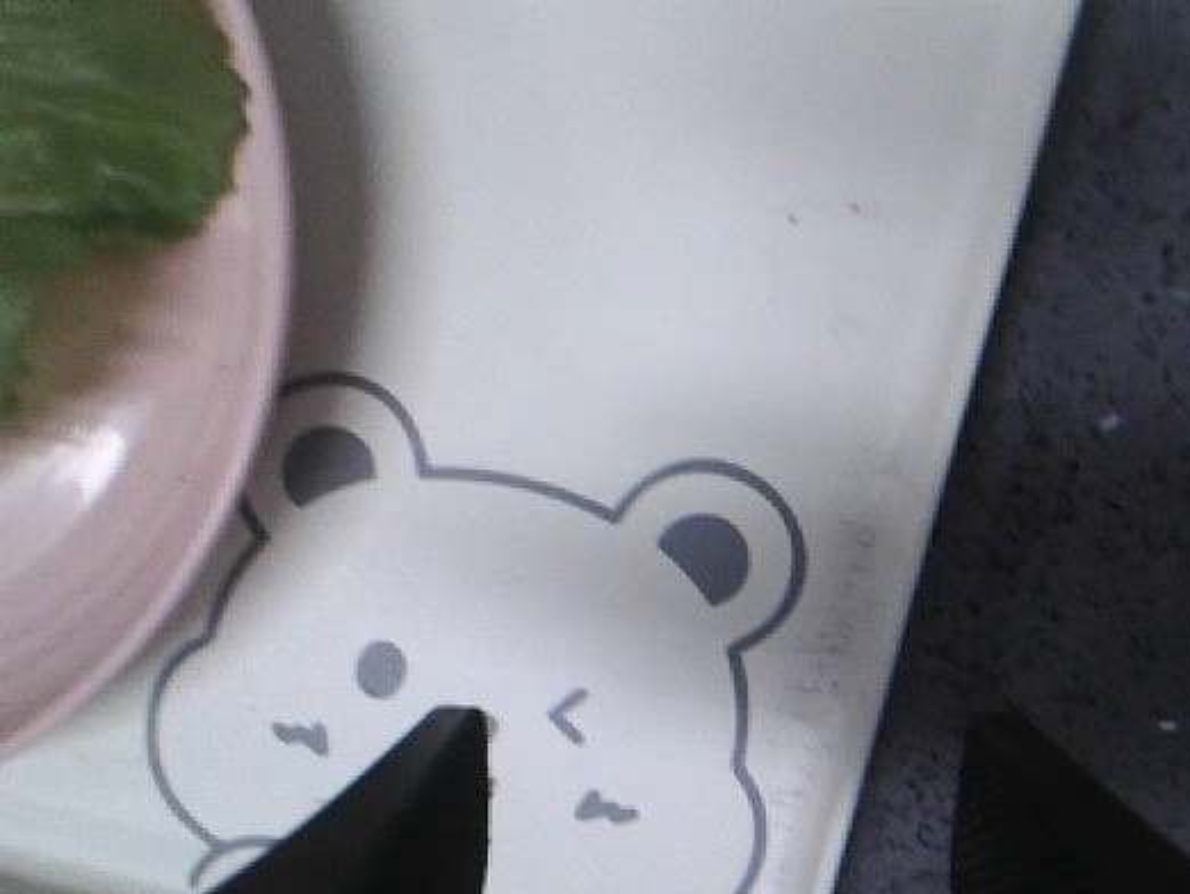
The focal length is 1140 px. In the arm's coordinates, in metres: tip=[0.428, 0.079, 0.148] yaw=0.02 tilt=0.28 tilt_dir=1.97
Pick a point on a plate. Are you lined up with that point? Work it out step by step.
Plate: at (153, 347)
Spot straight below the gripper: (768, 638)
Gap right in the picture ≈ -0.104 m
Gap up in the picture ≈ 0.047 m
Picture right, in the arm's axes = (cos(yaw), sin(yaw)) = (cos(0.02), sin(0.02)) = (1.000, 0.020)
Picture up, in the arm's axes = (-sin(yaw), cos(yaw)) = (-0.020, 1.000)
Move = gap right × picture right + gap up × picture up = -0.104 × (1.000, 0.020) + 0.047 × (-0.020, 1.000) = (-0.105, 0.045) m
Goal = tip + move = (0.428, 0.079) + (-0.105, 0.045) = (0.323, 0.124) m
Length of the move = √((-0.105)² + 0.045²) = 0.114 m
Lined up (within 0.02 m)? 0.114 ≥ 0.02, so no
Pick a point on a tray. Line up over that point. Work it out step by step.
Tray: at (650, 267)
Spot straight below the gripper: (768, 638)
Gap right in the picture ≈ -0.022 m
Gap up in the picture ≈ 0.063 m
Picture right, in the arm's axes = (cos(yaw), sin(yaw)) = (cos(0.02), sin(0.02)) = (1.000, 0.020)
Picture up, in the arm's axes = (-sin(yaw), cos(yaw)) = (-0.020, 1.000)
Move = gap right × picture right + gap up × picture up = -0.022 × (1.000, 0.020) + 0.063 × (-0.020, 1.000) = (-0.023, 0.063) m
Goal = tip + move = (0.428, 0.079) + (-0.023, 0.063) = (0.405, 0.142) m
Length of the move = √((-0.023)² + 0.063²) = 0.067 m
Lined up to begin with (within 0.02 m)? 0.067 ≥ 0.02, so no
